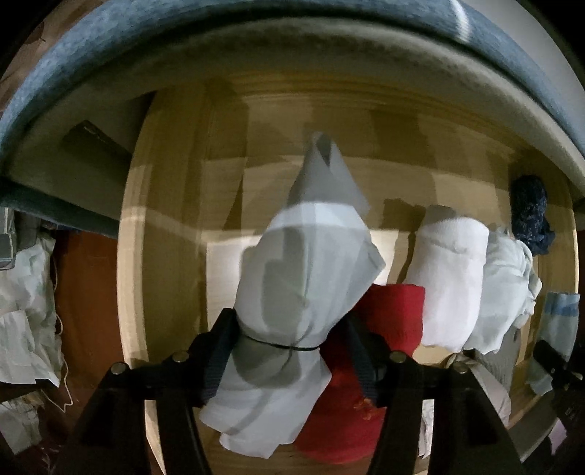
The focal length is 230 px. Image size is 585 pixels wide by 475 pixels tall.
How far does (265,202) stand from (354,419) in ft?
0.499

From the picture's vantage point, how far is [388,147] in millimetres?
163

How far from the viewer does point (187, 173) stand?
4.81 inches

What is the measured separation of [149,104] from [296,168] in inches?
4.44

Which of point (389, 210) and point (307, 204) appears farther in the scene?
point (389, 210)

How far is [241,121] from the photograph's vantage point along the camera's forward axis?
161 mm

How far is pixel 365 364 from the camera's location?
7.7cm

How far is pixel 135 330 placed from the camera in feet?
0.247

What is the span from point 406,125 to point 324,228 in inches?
6.36

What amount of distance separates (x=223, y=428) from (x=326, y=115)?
22.7 centimetres

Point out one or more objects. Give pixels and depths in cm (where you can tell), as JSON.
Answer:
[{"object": "open wooden drawer", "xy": [161, 234], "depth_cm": 9.7}, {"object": "blue-edged mattress", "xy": [255, 40]}]

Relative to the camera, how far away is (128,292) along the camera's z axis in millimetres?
77

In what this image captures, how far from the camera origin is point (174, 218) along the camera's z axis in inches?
4.30

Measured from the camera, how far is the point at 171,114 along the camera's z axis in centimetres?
9.3

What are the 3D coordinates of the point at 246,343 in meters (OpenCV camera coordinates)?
(-0.020, 0.043, 0.098)

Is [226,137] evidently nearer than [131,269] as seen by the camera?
No

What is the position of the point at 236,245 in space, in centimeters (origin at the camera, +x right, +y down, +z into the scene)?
(-3.7, -0.4, 15.3)
